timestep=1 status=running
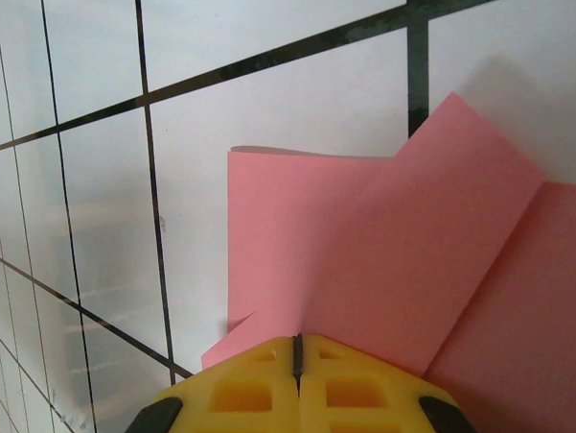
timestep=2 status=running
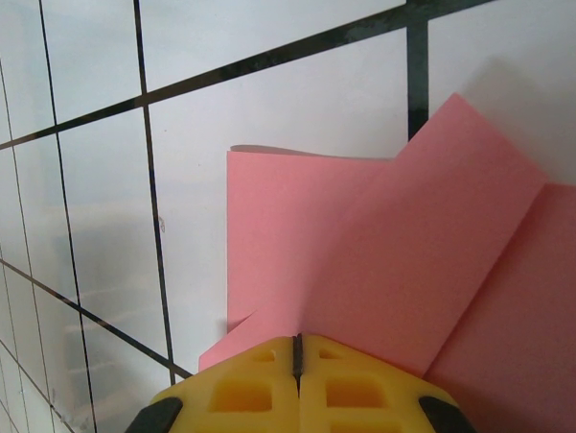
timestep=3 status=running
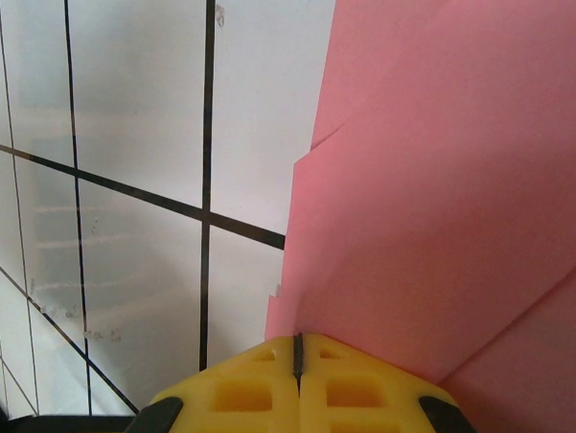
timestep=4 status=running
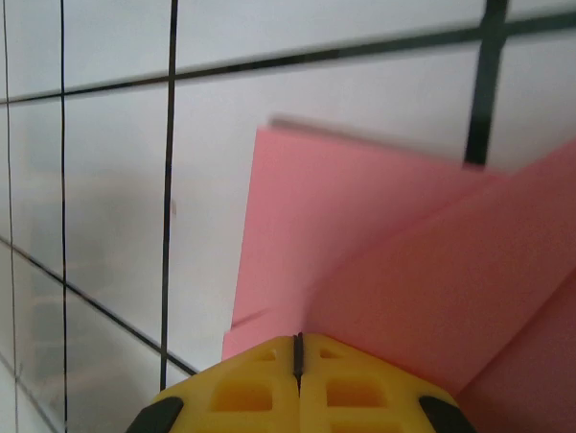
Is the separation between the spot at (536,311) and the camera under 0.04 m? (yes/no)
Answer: no
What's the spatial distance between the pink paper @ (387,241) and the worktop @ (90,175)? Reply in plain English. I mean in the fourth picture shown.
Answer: Around 0.151 m.
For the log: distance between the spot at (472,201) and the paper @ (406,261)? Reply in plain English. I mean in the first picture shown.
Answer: Approximately 0.016 m.
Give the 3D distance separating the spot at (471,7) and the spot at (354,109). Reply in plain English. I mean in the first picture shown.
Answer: They're about 0.026 m apart.
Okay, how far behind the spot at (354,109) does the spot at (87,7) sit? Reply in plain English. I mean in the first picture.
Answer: 0.080 m behind.
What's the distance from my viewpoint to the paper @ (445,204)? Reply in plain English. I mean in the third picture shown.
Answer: It's roughly 0.069 m from the lens.
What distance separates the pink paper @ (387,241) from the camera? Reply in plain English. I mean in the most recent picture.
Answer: Roughly 0.077 m.
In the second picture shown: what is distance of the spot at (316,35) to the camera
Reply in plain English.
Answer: Depth: 0.080 m.
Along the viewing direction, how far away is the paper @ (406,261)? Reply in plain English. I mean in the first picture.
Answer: I'd say 0.070 m.
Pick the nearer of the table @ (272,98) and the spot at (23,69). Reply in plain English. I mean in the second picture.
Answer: It's the table @ (272,98).
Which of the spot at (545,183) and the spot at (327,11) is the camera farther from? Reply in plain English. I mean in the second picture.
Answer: The spot at (327,11), it's more distant.
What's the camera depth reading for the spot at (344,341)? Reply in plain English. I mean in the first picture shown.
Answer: I'd say 0.083 m.
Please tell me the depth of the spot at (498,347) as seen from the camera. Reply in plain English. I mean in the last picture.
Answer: About 0.065 m from the camera.
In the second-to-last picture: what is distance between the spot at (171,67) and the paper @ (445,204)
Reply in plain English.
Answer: It's about 0.093 m.
